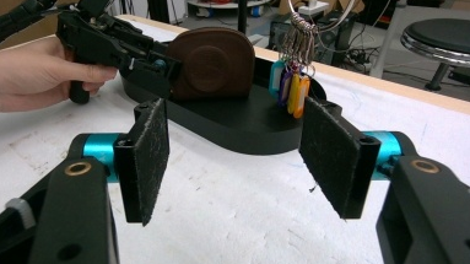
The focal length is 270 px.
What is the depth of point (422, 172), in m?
0.068
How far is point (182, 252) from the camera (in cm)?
19.5
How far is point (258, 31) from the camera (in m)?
2.372
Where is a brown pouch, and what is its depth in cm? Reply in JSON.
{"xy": [214, 50], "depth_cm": 31.0}
